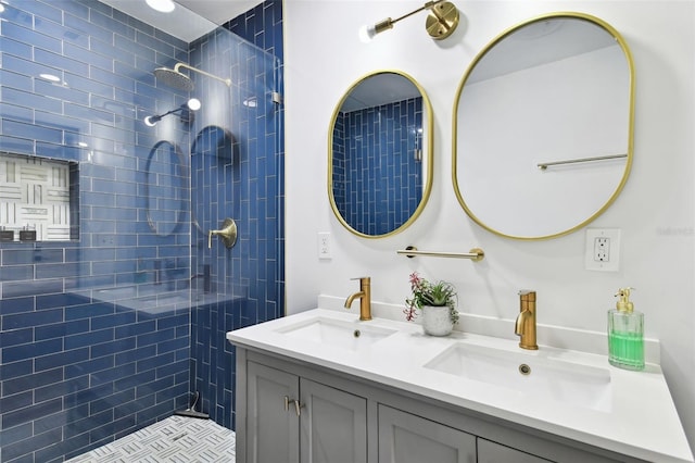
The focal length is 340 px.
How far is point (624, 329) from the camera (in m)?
0.940
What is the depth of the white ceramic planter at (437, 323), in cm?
123.3
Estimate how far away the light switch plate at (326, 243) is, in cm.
174.3
